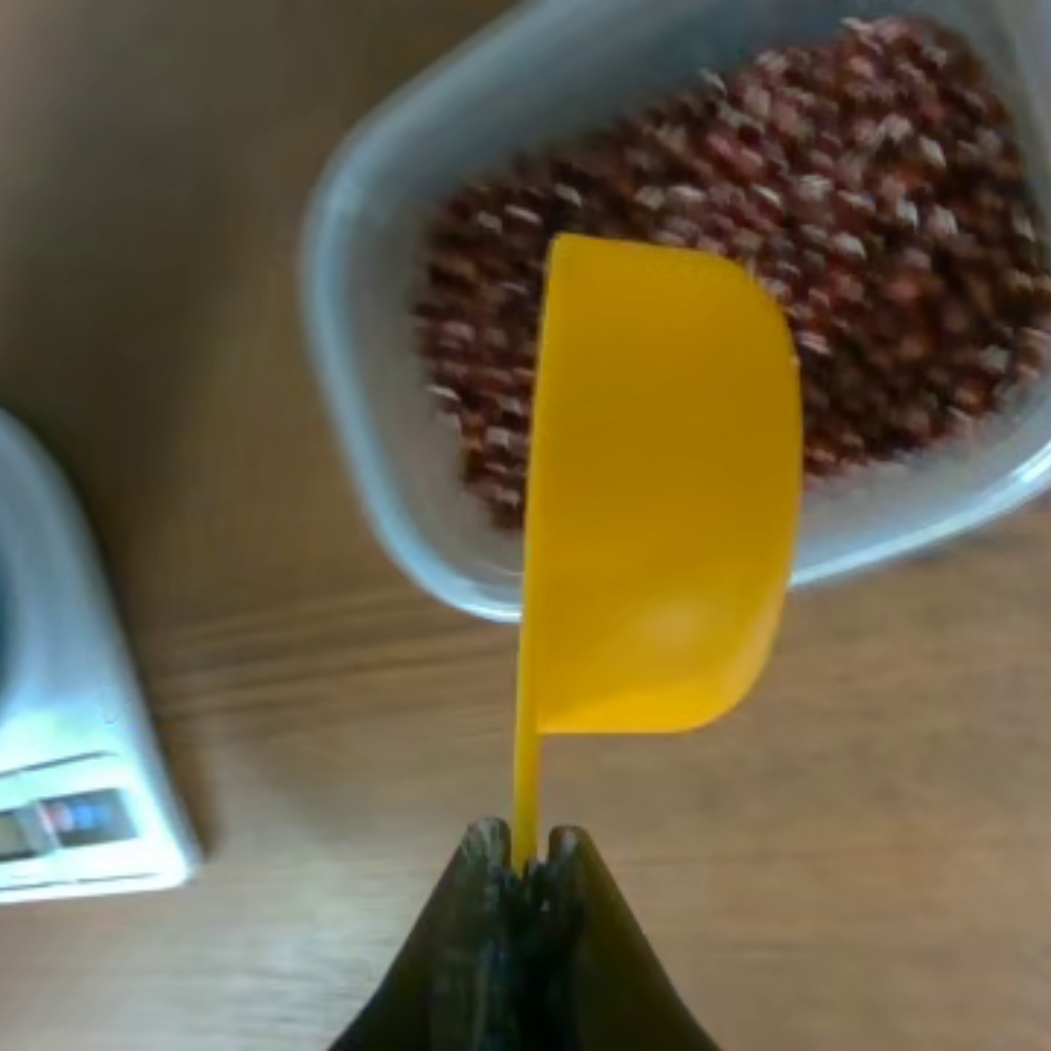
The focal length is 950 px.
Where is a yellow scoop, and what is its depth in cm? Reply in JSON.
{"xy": [670, 395], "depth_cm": 10.2}
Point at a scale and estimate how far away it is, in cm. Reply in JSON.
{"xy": [54, 815], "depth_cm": 40.2}
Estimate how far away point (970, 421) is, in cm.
18.7
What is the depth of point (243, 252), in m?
0.328
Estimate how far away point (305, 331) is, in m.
0.320
